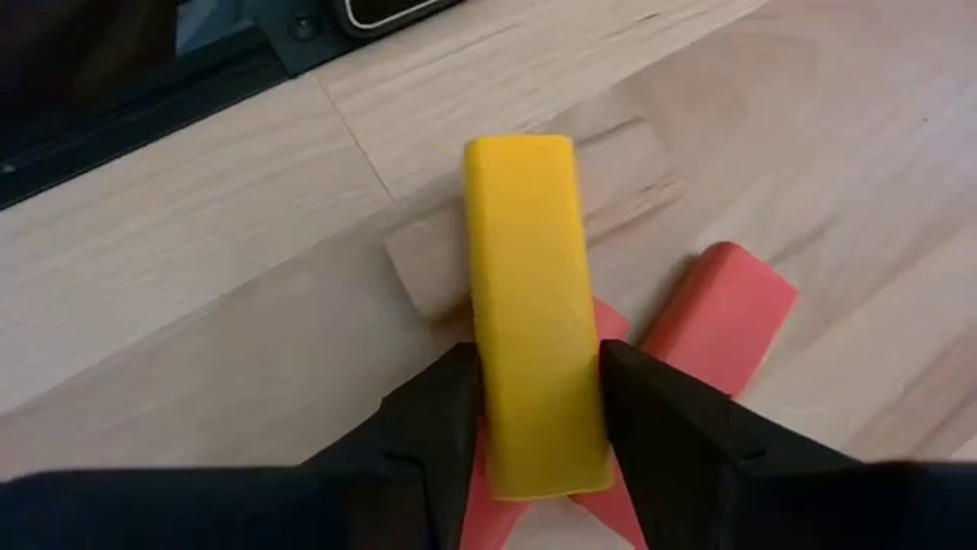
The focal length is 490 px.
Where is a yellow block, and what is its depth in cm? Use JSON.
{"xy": [527, 321], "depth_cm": 9.7}
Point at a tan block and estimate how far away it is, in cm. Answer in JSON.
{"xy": [435, 252], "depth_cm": 11.0}
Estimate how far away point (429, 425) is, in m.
0.067
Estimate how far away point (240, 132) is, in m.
0.124
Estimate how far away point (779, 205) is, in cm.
14.2
